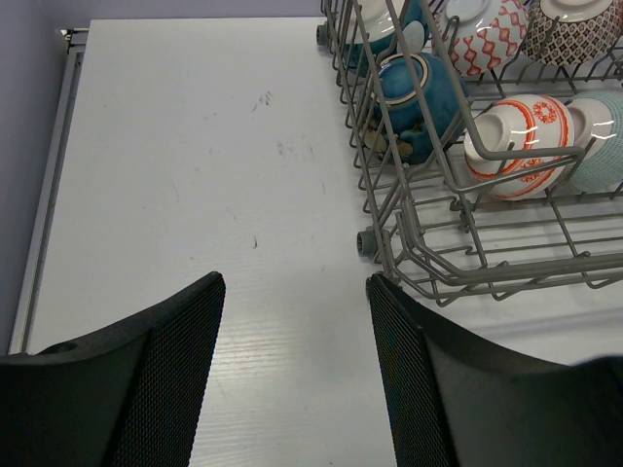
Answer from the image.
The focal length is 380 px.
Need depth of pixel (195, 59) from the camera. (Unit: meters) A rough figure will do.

0.54 meters

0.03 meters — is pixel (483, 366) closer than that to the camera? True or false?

false

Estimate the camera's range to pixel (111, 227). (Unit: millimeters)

424 millimeters

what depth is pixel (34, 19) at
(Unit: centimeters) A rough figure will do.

51 centimeters

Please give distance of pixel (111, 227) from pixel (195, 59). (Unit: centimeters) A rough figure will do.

28 centimeters

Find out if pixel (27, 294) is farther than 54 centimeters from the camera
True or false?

false

